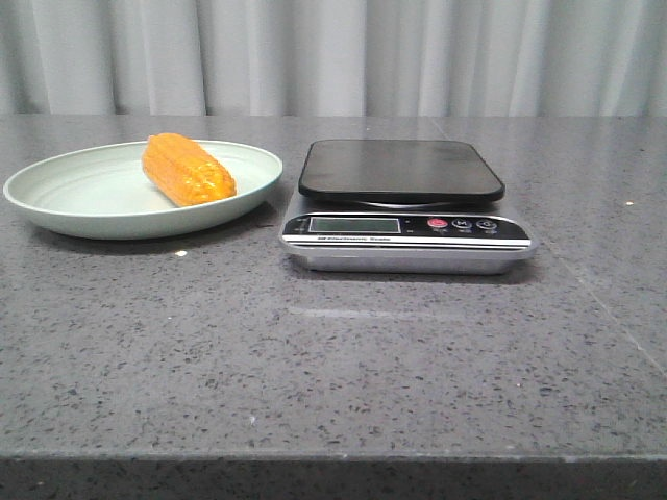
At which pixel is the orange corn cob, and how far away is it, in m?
(186, 172), 0.351 m
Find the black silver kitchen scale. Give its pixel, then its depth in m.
(394, 204), 0.324 m
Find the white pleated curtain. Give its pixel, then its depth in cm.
(58, 57), 73.1 cm
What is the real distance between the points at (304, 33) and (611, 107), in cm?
47.3
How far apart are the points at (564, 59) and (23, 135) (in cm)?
85.1
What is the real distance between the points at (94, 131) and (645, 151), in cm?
87.6
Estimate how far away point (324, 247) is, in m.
0.293
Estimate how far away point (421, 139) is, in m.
0.773
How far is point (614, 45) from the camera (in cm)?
73.9
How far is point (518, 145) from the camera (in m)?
0.777
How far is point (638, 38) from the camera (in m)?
0.718
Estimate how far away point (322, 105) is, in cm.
77.9
